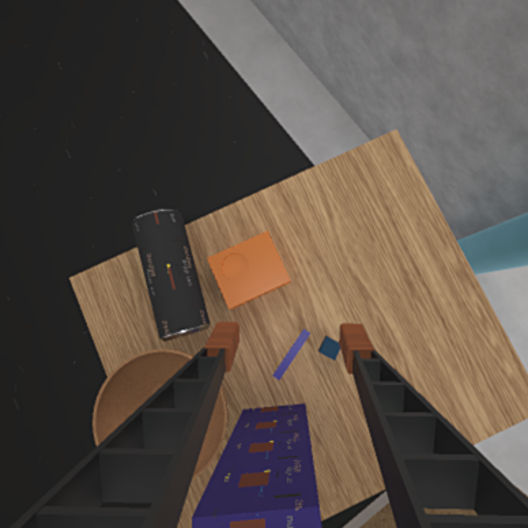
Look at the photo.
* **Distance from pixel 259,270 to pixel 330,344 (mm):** 108mm
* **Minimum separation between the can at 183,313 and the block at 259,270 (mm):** 14mm
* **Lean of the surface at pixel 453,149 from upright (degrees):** 0°
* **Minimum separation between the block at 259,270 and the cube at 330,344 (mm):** 69mm
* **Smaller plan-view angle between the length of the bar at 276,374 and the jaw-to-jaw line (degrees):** 56°
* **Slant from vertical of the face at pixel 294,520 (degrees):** 90°
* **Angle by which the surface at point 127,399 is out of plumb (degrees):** 43°
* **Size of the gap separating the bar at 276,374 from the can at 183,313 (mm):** 86mm
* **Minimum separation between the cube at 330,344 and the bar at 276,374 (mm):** 16mm
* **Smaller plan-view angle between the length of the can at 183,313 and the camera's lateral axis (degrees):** 74°
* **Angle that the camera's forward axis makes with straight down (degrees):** 7°
